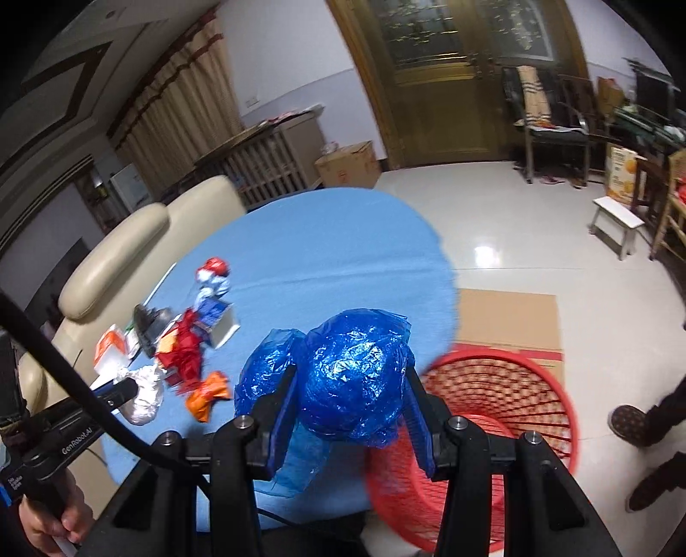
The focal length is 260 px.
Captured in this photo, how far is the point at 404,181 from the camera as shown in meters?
2.09

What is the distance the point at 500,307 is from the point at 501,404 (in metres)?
0.22

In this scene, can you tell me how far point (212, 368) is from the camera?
0.34 metres

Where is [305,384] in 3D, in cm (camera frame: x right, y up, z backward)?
(-1.8, -3.6, -11.2)

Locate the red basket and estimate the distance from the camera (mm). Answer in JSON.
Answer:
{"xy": [506, 411], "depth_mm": 298}

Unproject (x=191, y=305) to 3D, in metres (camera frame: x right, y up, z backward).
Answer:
(-0.337, -0.007, -0.505)

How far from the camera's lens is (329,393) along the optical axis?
107mm

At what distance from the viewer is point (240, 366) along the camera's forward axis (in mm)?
329

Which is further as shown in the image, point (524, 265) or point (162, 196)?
point (162, 196)

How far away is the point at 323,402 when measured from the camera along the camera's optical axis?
4.22 inches

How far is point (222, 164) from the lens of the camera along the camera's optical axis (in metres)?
2.01

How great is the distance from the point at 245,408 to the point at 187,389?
276 millimetres

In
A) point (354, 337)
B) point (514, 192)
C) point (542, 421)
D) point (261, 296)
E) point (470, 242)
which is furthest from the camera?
point (514, 192)

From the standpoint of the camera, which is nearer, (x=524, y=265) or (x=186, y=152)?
(x=524, y=265)

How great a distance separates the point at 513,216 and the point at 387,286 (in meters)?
1.44

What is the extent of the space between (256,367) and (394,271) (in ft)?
0.86

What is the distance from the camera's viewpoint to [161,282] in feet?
2.30

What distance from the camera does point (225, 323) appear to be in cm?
37.3
